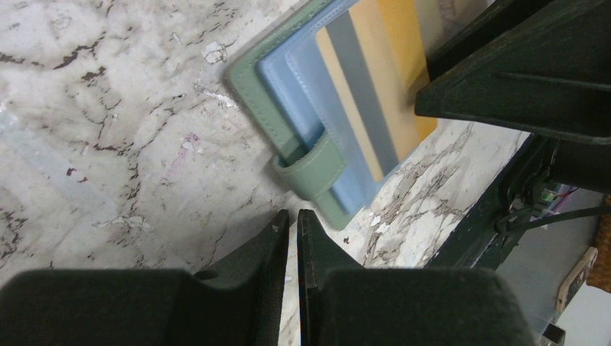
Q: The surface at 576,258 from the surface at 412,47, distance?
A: 26.5 in.
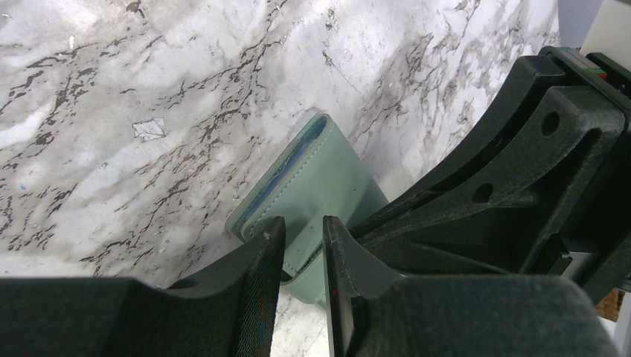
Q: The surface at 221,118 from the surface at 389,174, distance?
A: 5.1 in.
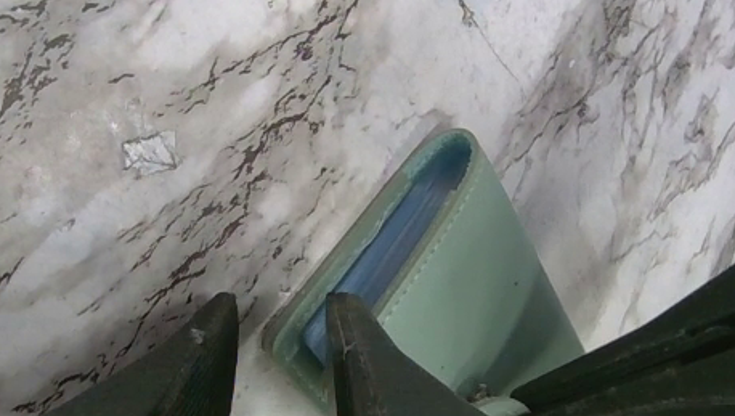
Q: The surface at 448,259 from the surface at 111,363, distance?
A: 3.2 in.
